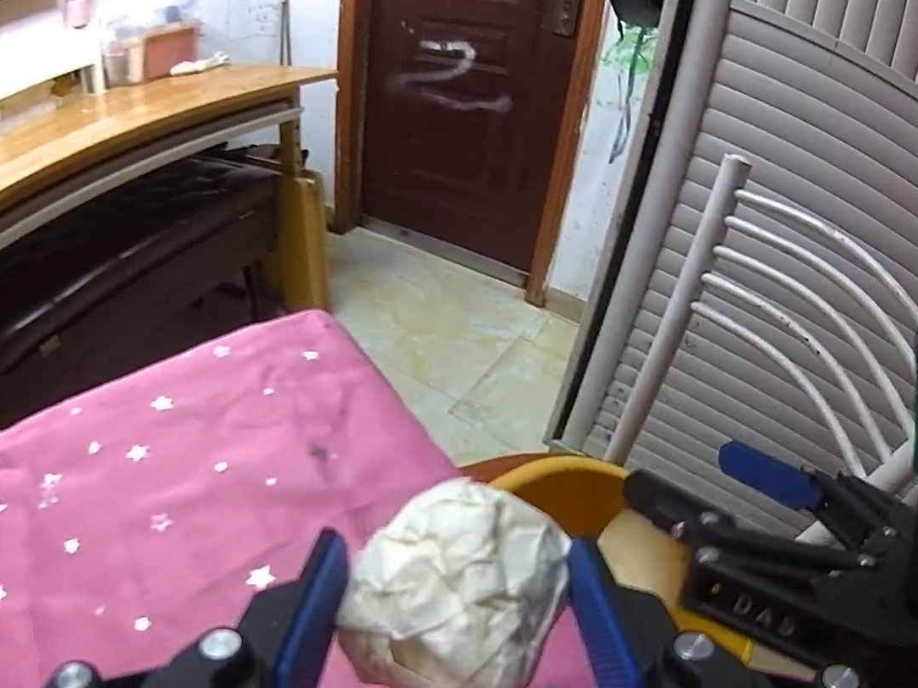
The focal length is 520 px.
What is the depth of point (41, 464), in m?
0.209
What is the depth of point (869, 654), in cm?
10.0
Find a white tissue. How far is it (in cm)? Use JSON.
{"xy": [455, 593], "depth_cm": 9.8}
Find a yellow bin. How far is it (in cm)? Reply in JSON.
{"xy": [577, 490], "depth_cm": 40.9}
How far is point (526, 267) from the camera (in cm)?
170.2
